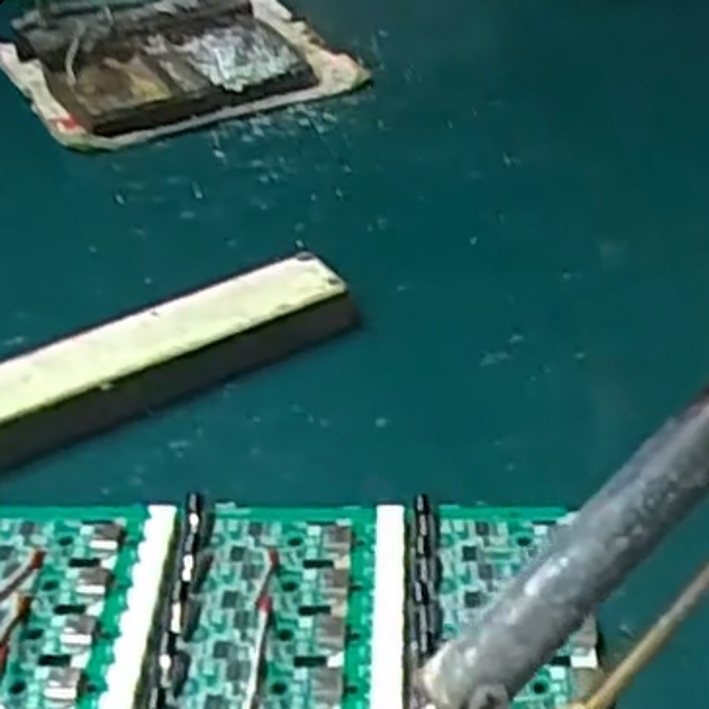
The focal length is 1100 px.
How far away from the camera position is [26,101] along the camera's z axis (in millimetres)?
520

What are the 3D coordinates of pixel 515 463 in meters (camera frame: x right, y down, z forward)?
(0.049, 0.033, 0.333)

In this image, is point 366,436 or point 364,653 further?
point 366,436

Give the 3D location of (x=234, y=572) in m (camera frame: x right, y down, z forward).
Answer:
(-0.032, 0.059, 0.296)

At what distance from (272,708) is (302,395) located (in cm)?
11.7

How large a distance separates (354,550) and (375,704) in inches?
2.00

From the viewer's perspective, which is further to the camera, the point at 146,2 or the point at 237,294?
the point at 146,2

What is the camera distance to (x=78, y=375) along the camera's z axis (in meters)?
0.341

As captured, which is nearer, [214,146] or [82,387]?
[82,387]

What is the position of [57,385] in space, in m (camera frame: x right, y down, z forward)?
(-0.090, 0.010, 0.338)

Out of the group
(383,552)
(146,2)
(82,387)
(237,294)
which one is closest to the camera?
(383,552)

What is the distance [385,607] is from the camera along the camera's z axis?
279mm

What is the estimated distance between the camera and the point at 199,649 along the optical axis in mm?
275

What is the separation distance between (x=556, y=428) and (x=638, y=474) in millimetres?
169

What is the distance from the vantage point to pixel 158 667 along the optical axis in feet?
0.876

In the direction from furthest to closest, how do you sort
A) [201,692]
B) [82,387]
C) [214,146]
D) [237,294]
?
1. [214,146]
2. [237,294]
3. [82,387]
4. [201,692]

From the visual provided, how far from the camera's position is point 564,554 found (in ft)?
0.554

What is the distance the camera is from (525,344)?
0.378 meters

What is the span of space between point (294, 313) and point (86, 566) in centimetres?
11.4

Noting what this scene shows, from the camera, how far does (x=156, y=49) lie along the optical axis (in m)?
0.543

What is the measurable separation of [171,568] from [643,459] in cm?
15.8

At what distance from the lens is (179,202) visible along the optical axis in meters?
0.459

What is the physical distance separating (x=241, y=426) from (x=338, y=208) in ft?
0.445
